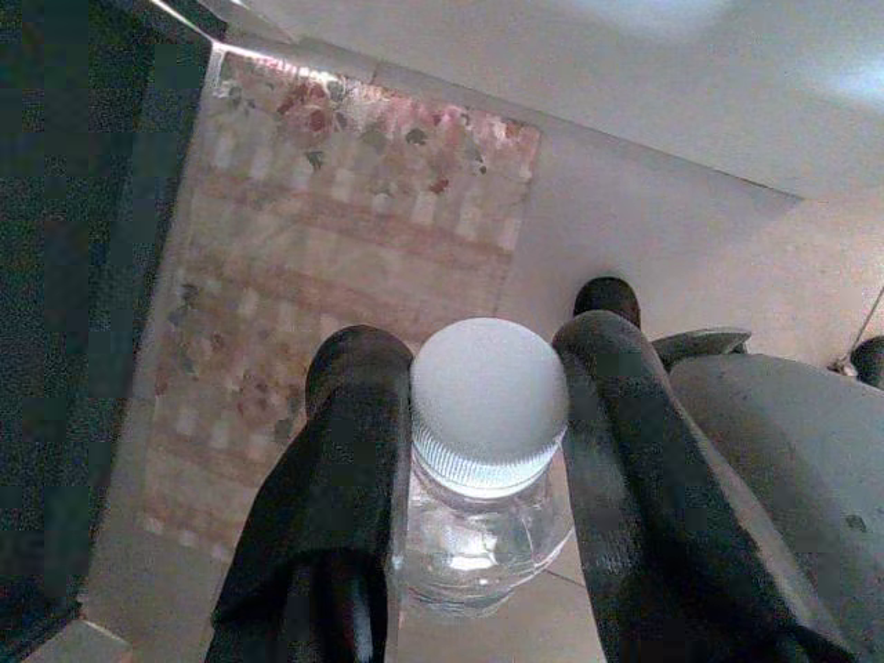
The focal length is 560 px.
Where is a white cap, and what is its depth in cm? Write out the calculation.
Pixel: (489, 390)
Edges: (487, 318), (492, 496)
Size in the image = √((492 − 487)² + (496 − 318)²) = 178 px
Real size ≈ 3.1 cm
Distance from the camera = focal length × real size ÷ size in the image = 560 × 3.1 ÷ 178 = 9.8 cm
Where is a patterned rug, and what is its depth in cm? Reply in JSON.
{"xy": [351, 203], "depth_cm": 66.9}
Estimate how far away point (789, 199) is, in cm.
58.7
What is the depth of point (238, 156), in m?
0.686
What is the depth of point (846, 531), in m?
0.132
